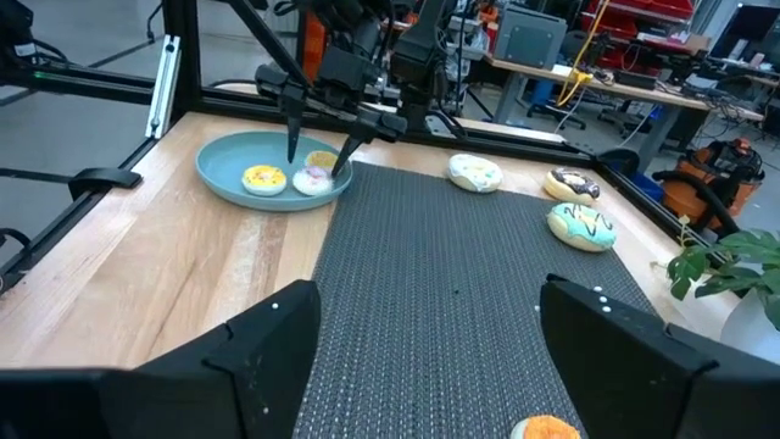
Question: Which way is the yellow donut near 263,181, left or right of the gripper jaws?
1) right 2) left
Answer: 2)

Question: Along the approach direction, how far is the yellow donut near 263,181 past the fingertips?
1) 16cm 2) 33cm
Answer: 2)

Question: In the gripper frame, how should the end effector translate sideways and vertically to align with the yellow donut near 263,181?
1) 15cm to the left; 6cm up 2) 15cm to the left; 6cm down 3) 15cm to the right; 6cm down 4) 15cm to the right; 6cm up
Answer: 2)

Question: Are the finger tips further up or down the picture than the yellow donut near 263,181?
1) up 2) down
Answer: 2)

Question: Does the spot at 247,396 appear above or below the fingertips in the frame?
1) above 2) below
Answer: 2)

